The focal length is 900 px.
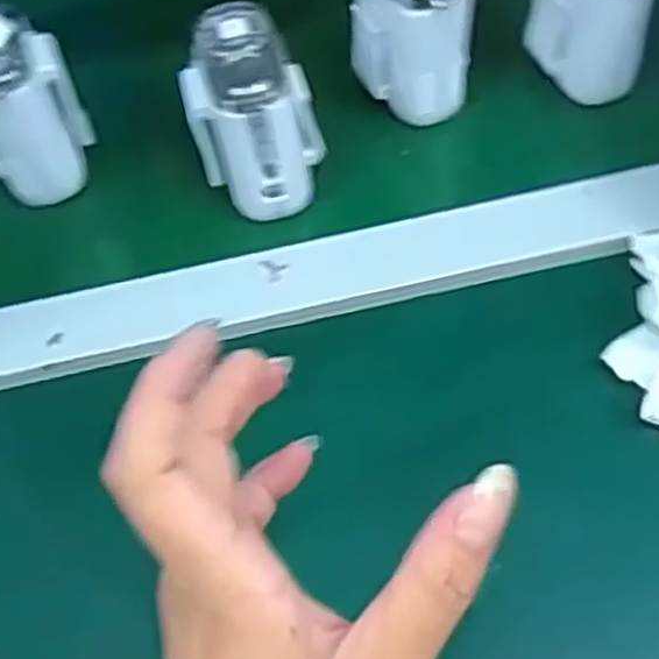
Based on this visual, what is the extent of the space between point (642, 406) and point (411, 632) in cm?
19.0

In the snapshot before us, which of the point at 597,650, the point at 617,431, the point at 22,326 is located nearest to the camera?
the point at 597,650

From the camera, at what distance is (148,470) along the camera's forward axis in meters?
0.22

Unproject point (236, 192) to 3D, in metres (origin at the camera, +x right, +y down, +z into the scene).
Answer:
(-0.046, -0.068, 0.453)

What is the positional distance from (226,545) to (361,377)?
0.15 metres

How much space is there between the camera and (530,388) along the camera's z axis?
0.37 m

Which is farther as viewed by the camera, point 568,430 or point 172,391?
point 568,430

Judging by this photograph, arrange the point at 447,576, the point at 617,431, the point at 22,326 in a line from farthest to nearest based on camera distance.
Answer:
the point at 22,326
the point at 617,431
the point at 447,576

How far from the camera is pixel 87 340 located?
426mm

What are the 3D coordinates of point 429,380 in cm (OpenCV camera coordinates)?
(4.1, 2.1, 37.0)

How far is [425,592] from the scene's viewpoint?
219 mm

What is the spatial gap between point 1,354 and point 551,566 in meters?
0.26

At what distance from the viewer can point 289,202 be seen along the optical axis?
17.58 inches

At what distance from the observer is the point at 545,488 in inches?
14.19

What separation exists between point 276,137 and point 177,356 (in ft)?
0.67

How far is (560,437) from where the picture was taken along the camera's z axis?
1.205ft

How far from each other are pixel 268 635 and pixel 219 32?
0.975 ft

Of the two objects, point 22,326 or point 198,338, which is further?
point 22,326

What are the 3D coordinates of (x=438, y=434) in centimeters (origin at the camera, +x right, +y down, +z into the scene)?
(4.5, 4.3, 36.8)

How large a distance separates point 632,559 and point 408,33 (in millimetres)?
262

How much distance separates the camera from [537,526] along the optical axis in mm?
354

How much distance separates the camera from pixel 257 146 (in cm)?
41.8
